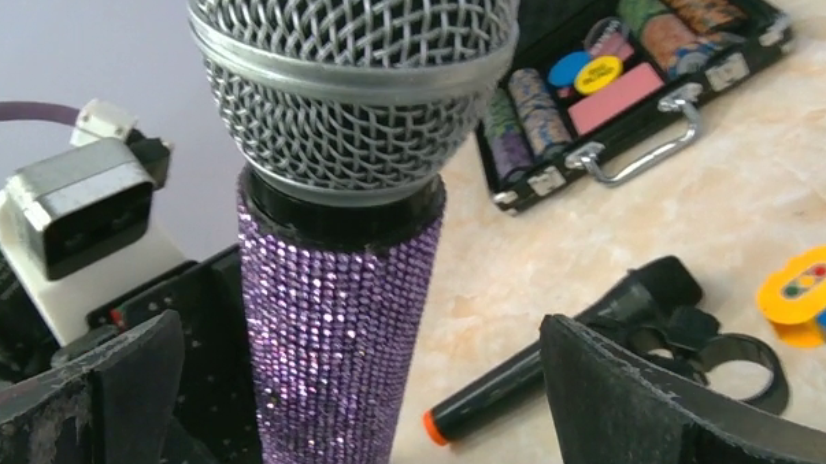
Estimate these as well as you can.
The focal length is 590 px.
Would the gripper still be short of the black microphone at <656, 289> after advancing 0.24 m in the direction it points? (yes/no)
Answer:
no
Relative to my gripper, is the black microphone at <656, 289> on the left or the right?
Answer:
right
Are the gripper fingertips closer than 0.1 m to the glittery purple microphone at <354, 4>? (yes/no)
Answer:
yes
